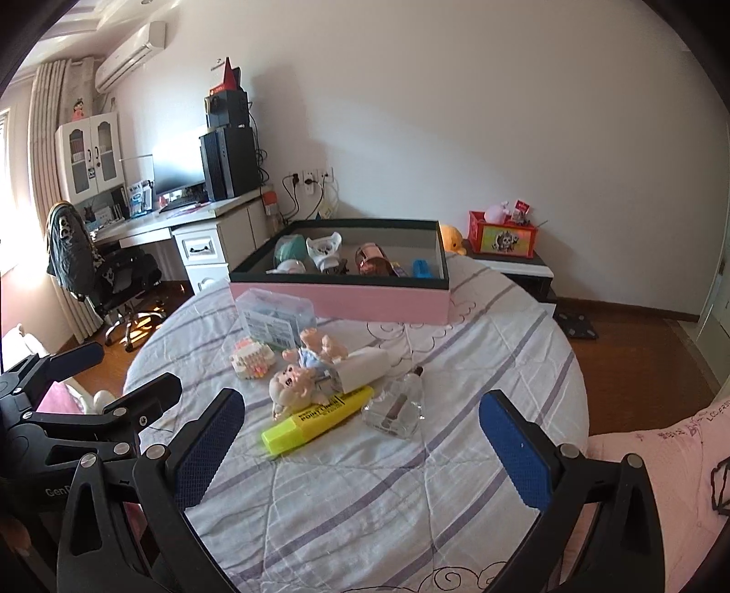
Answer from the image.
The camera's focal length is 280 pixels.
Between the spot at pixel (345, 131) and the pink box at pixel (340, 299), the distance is 130.9 centimetres.
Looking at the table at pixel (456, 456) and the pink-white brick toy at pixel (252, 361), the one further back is the pink-white brick toy.
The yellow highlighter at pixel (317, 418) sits 21.2 centimetres from the camera.
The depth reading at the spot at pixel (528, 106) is 97.1 centimetres.
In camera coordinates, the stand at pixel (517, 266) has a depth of 114.9 centimetres.
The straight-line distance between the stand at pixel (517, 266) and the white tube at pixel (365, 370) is 119.5 centimetres.
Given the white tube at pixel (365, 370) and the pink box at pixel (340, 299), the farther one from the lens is the pink box.
